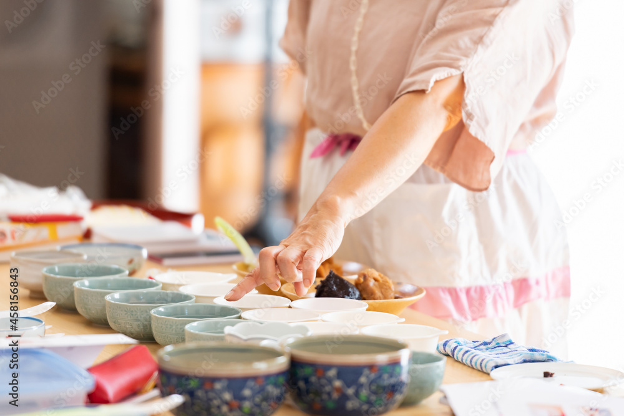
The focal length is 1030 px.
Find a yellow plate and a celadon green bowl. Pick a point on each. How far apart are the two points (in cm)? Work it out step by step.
Yellow plate: pixel (372, 305), depth ≈ 162.6 cm
Celadon green bowl: pixel (185, 316), depth ≈ 148.4 cm
Difference in the image plane ≈ 27.7 cm
Depth difference = 162.6 − 148.4 = 14.2 cm
Straight-line distance = √(difference in the image plane² + depth difference²) = √(27.7² + 14.2²) = 31.1 cm
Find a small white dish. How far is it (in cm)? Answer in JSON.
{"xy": [409, 335], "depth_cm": 141.4}
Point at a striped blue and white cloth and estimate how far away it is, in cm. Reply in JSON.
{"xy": [492, 352], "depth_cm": 145.2}
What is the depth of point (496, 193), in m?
2.091
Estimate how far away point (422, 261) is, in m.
2.051
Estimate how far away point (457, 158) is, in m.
1.942
